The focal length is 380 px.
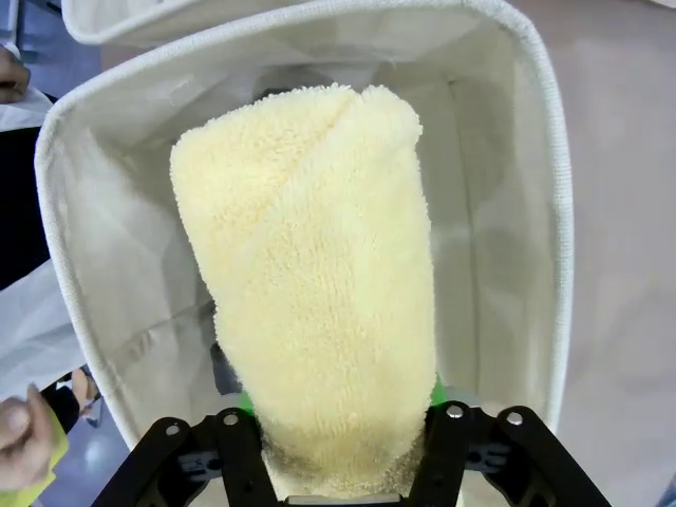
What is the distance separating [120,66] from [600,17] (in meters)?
0.32

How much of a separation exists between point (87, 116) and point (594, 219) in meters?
0.34

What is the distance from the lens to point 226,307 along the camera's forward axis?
10.0 centimetres

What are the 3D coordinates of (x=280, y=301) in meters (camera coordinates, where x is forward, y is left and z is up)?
(0.095, 0.014, -0.011)

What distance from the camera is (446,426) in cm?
9.7

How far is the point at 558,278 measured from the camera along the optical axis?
0.13 metres

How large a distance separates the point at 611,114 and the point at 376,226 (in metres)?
0.26

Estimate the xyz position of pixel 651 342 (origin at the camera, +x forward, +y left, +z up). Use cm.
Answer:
(27.0, -29.7, -7.9)

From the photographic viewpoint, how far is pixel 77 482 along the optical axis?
1432 millimetres

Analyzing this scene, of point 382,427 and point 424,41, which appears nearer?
point 382,427

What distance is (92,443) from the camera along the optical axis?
1.31m

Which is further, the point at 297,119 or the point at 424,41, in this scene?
the point at 424,41

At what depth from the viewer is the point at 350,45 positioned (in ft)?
0.49

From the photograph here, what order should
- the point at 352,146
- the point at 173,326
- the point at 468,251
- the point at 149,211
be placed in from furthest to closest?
1. the point at 468,251
2. the point at 173,326
3. the point at 149,211
4. the point at 352,146

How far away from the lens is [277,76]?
0.18 metres

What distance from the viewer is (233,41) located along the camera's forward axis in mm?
122

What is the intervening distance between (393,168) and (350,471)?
8.7 cm

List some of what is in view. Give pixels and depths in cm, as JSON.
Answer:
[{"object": "yellow towel", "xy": [318, 265], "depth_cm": 9.2}]
